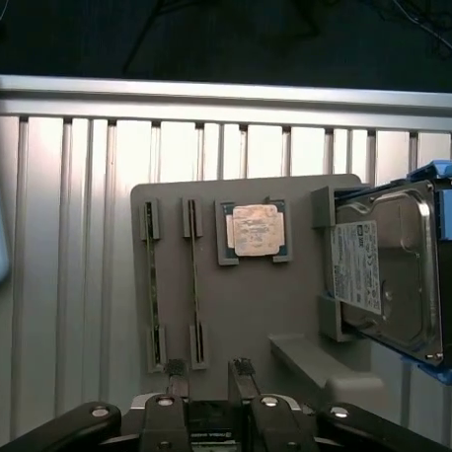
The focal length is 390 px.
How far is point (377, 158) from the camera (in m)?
0.356
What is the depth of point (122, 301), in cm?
34.7
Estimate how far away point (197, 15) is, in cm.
116.7
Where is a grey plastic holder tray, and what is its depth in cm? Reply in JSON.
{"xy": [256, 300], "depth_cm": 34.4}
